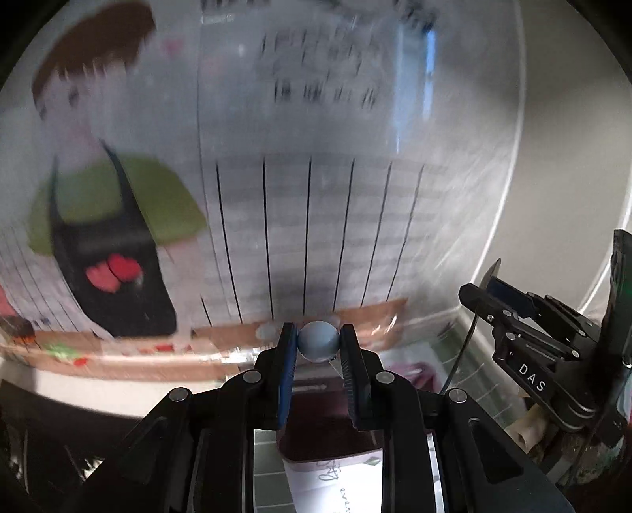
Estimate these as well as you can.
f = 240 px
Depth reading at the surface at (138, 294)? 22.7 centimeters
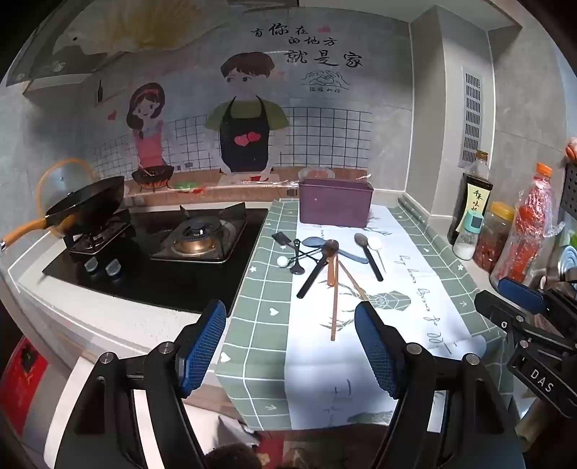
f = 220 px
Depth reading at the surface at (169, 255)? 43.9 centimeters
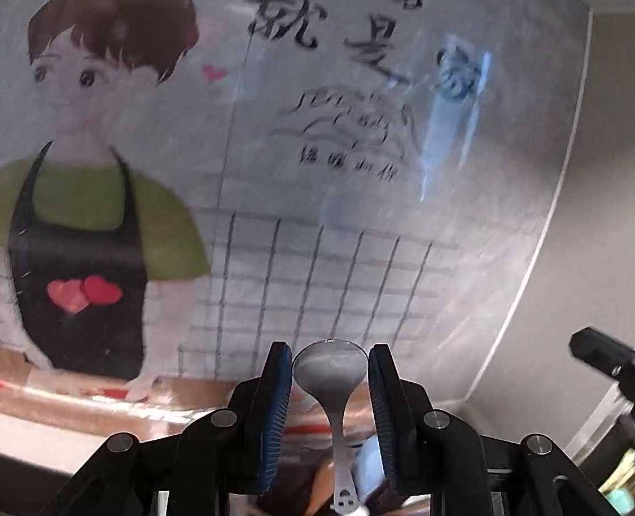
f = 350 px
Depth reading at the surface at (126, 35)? 20.6 centimeters
